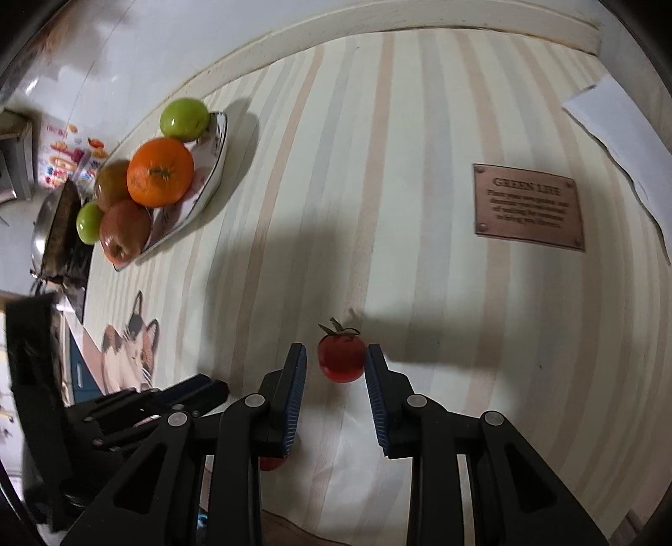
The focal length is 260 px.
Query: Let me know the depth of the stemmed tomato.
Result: It's about 12.1 cm away.
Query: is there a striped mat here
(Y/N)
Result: Y
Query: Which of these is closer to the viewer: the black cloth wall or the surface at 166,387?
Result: There isn't a black cloth wall in this view.
